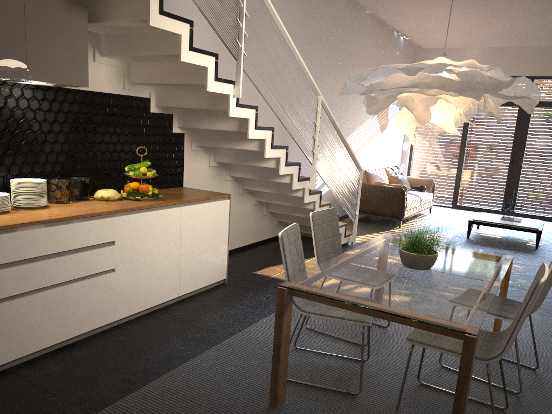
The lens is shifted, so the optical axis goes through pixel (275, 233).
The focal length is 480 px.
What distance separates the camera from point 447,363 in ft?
10.9

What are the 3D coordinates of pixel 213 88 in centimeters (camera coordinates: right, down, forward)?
(-48, -109, 361)

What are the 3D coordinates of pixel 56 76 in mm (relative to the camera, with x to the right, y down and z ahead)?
(-1416, -1015, 3085)

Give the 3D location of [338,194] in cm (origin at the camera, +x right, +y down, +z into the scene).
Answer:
(77, -48, 589)

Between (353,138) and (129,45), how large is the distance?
5528 millimetres

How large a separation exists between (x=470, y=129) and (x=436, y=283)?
8.93 meters

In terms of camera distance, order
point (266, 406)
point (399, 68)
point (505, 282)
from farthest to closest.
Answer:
point (505, 282) → point (266, 406) → point (399, 68)

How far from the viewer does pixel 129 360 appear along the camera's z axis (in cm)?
307

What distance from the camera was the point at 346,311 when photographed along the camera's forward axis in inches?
115

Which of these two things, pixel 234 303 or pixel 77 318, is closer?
pixel 77 318

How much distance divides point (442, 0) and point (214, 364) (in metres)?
6.09

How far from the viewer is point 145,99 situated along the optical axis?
4.20m

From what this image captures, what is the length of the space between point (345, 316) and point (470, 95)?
1380 mm

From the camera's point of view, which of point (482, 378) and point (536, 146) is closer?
point (482, 378)

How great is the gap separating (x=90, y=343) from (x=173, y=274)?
94 centimetres

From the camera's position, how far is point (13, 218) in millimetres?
2899

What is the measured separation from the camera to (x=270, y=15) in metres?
4.01

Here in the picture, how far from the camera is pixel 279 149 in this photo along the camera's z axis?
460 cm

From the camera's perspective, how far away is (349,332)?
12.2ft

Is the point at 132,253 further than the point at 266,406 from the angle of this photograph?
Yes

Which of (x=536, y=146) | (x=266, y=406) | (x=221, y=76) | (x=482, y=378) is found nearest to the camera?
(x=266, y=406)

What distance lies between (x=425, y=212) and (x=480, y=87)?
802 centimetres

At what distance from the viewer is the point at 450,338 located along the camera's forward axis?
2635 millimetres
